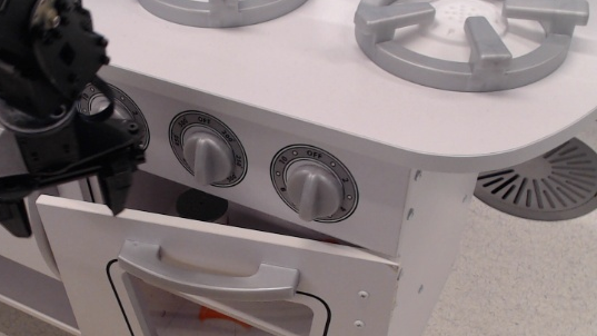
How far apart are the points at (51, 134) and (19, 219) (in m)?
0.084
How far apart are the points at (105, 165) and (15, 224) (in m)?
0.063
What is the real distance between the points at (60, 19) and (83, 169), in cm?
12.3
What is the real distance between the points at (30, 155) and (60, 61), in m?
0.073
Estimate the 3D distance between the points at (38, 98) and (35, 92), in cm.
0.4
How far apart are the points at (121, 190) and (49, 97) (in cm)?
10.0
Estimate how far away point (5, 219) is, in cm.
38.2
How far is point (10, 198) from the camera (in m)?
0.371
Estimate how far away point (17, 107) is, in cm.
31.7
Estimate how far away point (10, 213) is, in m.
0.378
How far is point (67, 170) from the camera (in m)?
0.382
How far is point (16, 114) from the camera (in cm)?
32.0
